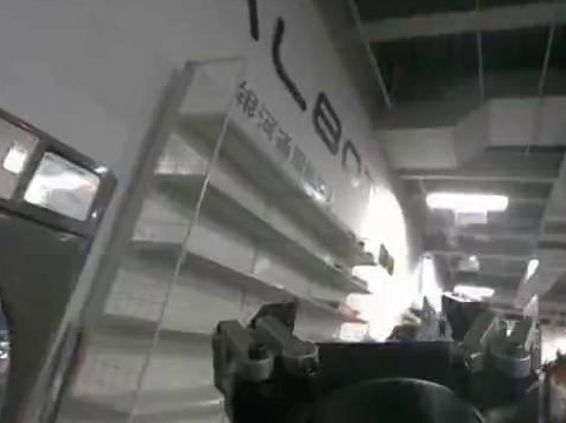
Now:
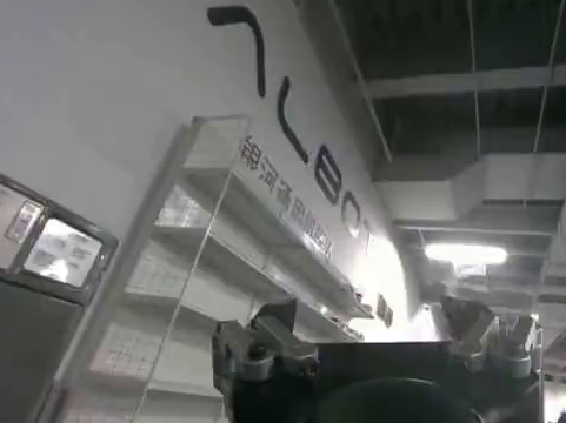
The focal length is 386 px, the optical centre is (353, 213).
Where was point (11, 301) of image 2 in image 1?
[16, 231]
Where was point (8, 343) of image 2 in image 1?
[19, 271]
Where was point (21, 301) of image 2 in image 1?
[27, 231]
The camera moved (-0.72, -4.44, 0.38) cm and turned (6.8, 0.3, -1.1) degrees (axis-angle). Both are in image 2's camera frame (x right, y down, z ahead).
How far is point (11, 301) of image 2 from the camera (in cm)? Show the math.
Same point in image 1: (16, 231)
Lens distortion: too large to triangulate
Estimated depth ≈ 55.3 cm
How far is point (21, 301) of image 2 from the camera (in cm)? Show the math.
Same point in image 1: (27, 231)
Lens distortion: too large to triangulate
Estimated depth ≈ 56.6 cm
